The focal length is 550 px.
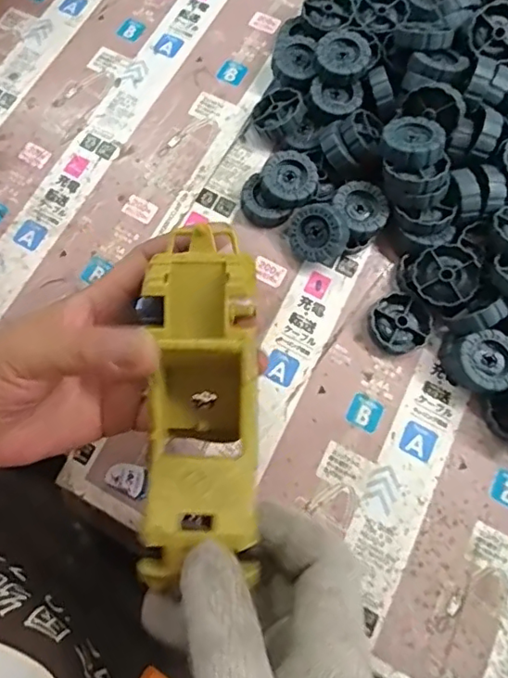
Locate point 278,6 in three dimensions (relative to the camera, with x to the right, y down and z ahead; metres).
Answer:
(0.021, -0.275, 0.424)

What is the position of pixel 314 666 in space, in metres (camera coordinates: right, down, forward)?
(0.023, 0.128, 0.240)

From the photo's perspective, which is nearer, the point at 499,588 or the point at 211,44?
the point at 499,588

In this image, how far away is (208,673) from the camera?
0.227 metres

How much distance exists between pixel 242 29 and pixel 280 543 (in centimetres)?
37.5

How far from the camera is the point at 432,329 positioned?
0.379 meters

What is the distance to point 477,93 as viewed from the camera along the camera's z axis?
360mm

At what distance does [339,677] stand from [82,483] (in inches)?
7.14

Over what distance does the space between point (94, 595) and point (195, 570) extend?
0.580 feet

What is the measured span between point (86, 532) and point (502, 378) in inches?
11.53

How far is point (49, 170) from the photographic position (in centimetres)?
38.7

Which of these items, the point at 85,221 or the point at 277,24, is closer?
the point at 85,221

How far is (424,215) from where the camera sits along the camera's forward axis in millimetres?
365

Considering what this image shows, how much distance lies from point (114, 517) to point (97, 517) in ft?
0.045

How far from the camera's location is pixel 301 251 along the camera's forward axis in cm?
37.2

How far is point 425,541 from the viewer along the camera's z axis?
0.354 meters

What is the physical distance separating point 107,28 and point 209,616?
1.394ft

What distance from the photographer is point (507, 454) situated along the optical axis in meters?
0.369

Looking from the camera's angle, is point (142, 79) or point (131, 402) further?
point (142, 79)

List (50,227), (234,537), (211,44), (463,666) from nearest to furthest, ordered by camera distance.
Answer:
(234,537), (463,666), (50,227), (211,44)

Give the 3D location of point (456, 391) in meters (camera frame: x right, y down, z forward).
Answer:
(0.129, 0.032, 0.373)

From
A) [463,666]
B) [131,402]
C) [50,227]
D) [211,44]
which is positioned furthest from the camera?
[211,44]

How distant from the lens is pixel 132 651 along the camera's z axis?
0.370 meters
